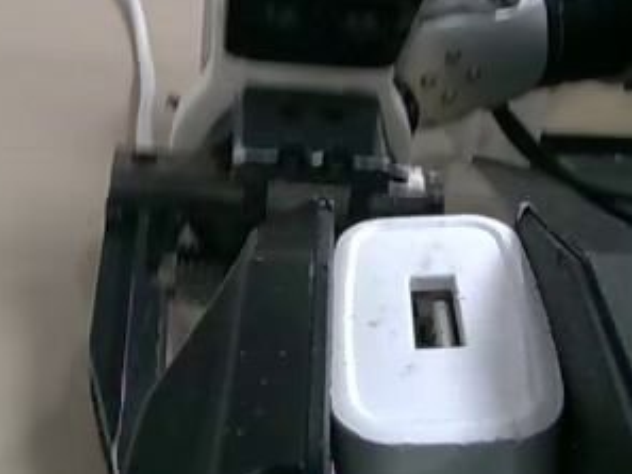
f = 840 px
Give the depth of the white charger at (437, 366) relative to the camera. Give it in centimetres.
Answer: The camera is 8.0 cm from the white charger at (437, 366).
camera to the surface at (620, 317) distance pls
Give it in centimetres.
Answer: About 7.1 cm from the camera.
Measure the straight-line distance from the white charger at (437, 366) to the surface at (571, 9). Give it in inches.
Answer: Close to 9.7 in.
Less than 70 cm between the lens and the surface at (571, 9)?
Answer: Yes
